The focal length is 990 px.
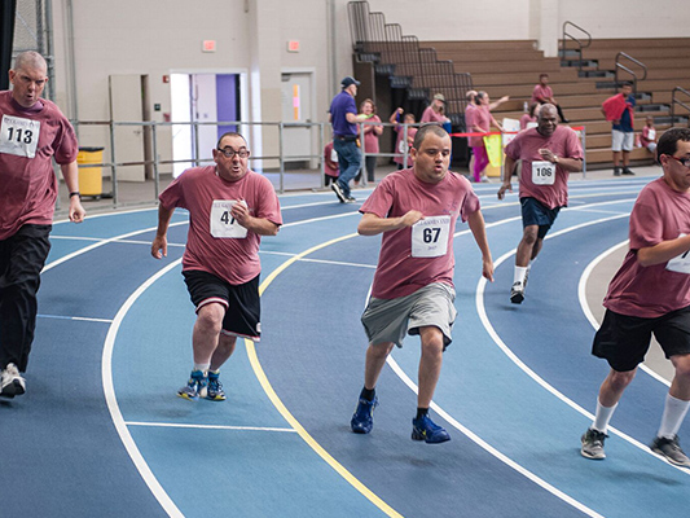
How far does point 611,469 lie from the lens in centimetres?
576

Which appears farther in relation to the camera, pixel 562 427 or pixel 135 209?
pixel 135 209

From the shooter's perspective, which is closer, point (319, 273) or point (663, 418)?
point (663, 418)

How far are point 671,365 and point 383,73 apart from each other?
20.7 m

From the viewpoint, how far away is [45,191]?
6.94 meters

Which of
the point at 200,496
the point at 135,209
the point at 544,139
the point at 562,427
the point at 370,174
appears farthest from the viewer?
the point at 370,174

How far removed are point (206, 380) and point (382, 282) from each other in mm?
1582

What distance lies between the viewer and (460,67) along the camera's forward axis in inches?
1134

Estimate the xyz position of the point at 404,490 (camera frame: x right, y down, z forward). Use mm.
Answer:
(322, 1250, 5342)

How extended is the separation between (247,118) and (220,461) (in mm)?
21895

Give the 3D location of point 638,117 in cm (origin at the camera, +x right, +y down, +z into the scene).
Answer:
(873, -421, 2929)

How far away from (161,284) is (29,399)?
4.28 m

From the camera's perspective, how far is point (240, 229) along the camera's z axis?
658cm

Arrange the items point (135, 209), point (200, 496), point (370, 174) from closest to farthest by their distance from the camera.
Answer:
1. point (200, 496)
2. point (135, 209)
3. point (370, 174)

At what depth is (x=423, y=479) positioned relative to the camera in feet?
18.1

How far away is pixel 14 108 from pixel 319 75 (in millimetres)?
21469

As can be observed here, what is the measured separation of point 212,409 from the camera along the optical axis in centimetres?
670

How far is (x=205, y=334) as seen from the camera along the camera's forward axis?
6371 millimetres

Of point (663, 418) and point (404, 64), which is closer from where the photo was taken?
point (663, 418)

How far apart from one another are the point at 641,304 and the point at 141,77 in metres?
21.4

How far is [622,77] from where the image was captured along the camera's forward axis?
31.3 metres

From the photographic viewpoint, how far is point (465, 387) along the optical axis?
748 centimetres

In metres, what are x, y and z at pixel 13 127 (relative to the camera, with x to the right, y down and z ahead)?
(-2.26, -0.90, 6.75)
